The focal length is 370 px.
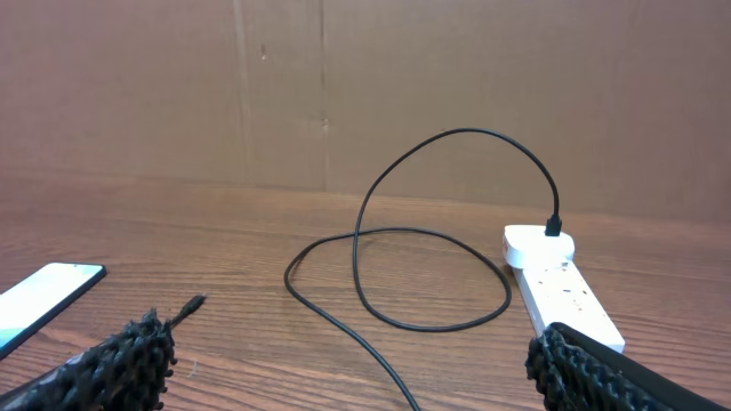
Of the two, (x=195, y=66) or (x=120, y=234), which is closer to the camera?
(x=120, y=234)

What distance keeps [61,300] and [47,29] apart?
1.780ft

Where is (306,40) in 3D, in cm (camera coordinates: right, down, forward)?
(-8.7, -25.5, 57.8)

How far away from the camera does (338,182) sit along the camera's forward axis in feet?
2.137

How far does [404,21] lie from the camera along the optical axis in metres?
0.543

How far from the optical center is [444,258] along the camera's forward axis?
46.3 centimetres

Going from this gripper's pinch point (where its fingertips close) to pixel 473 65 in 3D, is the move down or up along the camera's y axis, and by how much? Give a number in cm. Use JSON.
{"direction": "up", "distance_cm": 24.0}

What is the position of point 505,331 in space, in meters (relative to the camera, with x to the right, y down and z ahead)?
(0.136, 0.121, 0.351)

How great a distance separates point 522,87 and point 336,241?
1.162 ft

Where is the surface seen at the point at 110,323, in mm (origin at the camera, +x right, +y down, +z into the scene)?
(-246, 117, 358)

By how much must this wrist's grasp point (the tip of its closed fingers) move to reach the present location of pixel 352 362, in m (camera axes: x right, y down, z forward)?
(-0.008, 0.102, 0.224)

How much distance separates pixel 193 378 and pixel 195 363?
0.015m

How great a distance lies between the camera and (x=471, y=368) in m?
0.312

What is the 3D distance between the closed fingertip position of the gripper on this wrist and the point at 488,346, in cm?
28.0

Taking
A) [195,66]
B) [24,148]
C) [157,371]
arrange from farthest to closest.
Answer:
[24,148]
[195,66]
[157,371]

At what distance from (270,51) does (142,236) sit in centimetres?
34.0

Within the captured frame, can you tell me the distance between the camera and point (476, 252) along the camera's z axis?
18.37 inches

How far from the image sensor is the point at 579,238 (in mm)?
514

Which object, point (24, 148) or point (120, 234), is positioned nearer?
point (120, 234)

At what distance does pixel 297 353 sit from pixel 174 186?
19.09 inches

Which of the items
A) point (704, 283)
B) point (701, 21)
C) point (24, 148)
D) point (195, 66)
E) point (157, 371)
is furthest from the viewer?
point (24, 148)

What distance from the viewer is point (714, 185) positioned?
54.5 cm

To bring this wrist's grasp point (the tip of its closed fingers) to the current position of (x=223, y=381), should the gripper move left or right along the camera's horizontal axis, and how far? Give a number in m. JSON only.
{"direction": "left", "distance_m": 0.113}

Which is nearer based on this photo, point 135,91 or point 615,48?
point 615,48

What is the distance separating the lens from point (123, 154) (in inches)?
27.90

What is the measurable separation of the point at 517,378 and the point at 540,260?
0.134m

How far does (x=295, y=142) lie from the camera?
0.640m
